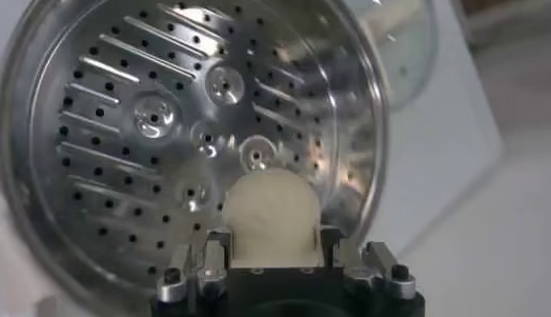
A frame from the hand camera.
Q: point (399, 147) or point (169, 134) nearer to camera
A: Point (169, 134).
Q: what is distance between the steamer at (187, 135) and point (169, 134)
A: About 0.016 m.
Q: So how far away from us is the steamer at (187, 135) in this picture?
A: About 0.302 m.
Q: Tell me whether point (428, 225) is closer to the camera than point (328, 196).
A: No.
Q: Based on this photo, what's the distance between point (394, 237) and point (428, 225)?
A: About 0.076 m.
Q: Point (399, 147) is how far from point (384, 63)?
A: About 0.143 m.
Q: Let me check the distance from point (446, 66) to point (328, 196).
A: About 0.449 m.
Q: How far is point (384, 63) from me, looking through this camera?
A: About 0.580 m.
